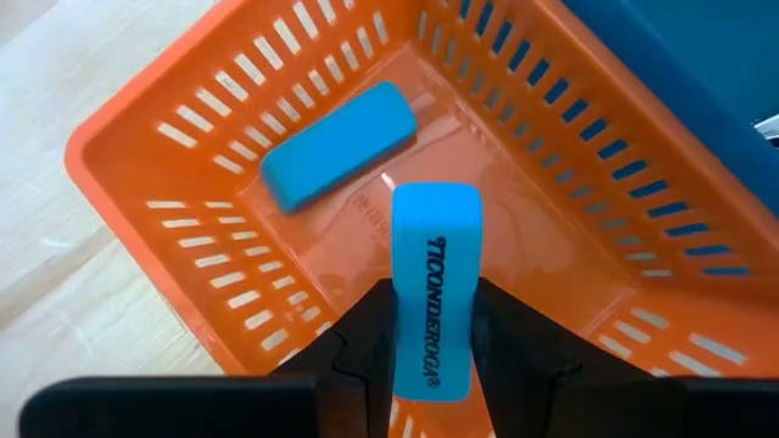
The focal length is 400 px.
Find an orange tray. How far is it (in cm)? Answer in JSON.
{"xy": [642, 257], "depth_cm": 12.6}
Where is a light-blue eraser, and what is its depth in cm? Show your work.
Location: (436, 207)
Edge pixels: (396, 292), (474, 292)
Apparent span = 474 − 396 = 78 px
Actual span ≈ 1.8 cm
Depth = focal length × actual span ÷ apparent span = 400 × 1.8 ÷ 78 = 9.2 cm
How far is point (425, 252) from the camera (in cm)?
8.6
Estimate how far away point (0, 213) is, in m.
0.156
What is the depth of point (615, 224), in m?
0.124
